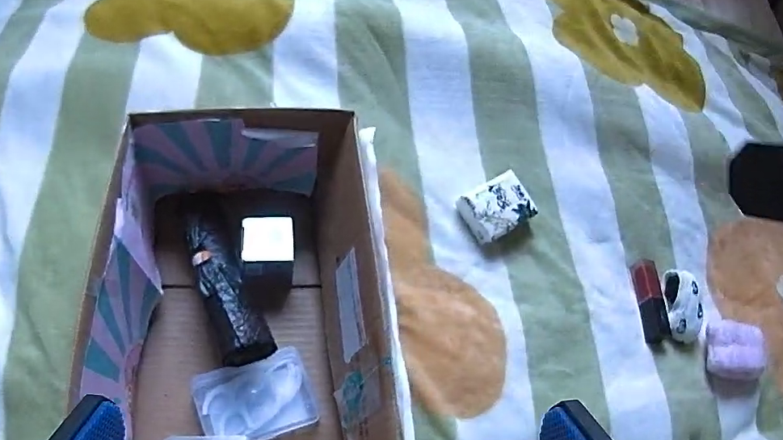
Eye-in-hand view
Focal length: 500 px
If you faced the camera, which of your ears, right or left, would be nearer to the red lipstick? left
From the camera's view, the red lipstick is not on which side of the white patterned packet @ (498,207): left or right? left
If you stood behind the lens, would the black tube be on your right compared to the white patterned packet @ (498,207)? no
